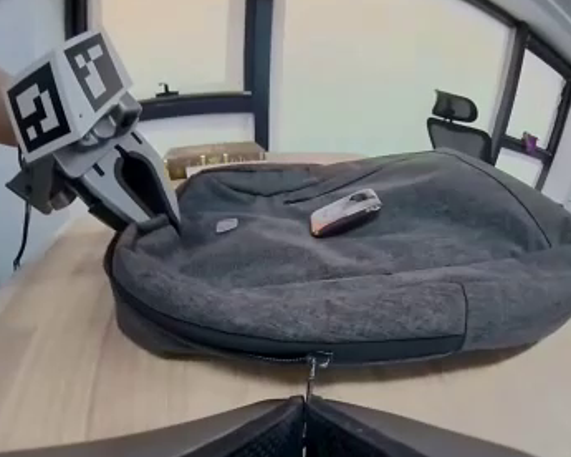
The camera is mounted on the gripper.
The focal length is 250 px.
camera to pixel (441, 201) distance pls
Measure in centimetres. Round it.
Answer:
20 cm
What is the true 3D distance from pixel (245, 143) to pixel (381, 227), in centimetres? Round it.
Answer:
52 cm
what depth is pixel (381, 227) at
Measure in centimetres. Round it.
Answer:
21 cm
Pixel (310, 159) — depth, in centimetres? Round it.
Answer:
69 cm
